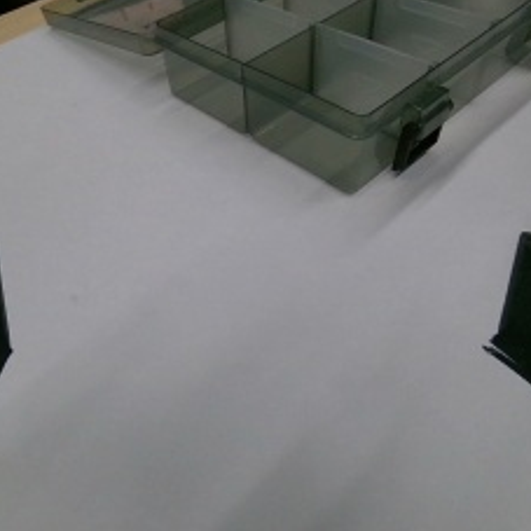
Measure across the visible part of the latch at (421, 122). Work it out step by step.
True span ≈ 3.8 cm
Opposite edges: (395, 171), (441, 87)
Span in the image = √((441 - 395)² + (171 - 87)²) = 96 px
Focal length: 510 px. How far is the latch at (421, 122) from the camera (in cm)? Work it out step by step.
Depth = focal length × true span / span in the image = 510 × 3.8 / 96 = 20.2 cm
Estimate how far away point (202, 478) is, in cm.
14.9
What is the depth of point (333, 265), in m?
0.196
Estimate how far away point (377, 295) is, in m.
0.185
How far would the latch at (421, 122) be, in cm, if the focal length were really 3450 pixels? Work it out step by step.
Depth = focal length × true span / span in the image = 3450 × 3.8 / 96 = 136.6 cm
